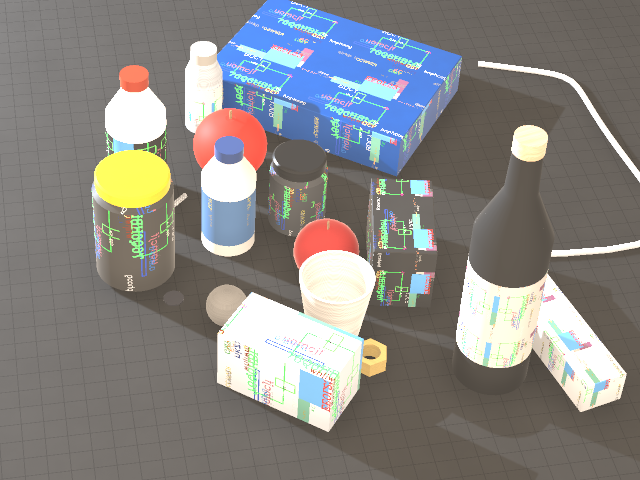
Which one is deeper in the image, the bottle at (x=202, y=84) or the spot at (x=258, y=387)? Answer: The bottle at (x=202, y=84) is further.
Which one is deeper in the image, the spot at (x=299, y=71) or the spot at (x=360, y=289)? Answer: The spot at (x=299, y=71) is further.
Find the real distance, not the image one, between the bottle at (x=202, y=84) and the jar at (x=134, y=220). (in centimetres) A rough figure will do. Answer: ~27 centimetres
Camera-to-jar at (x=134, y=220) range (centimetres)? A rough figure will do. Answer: The camera is 158 centimetres from the jar at (x=134, y=220).
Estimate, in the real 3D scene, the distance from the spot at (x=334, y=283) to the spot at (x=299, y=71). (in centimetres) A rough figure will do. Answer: Approximately 34 centimetres.
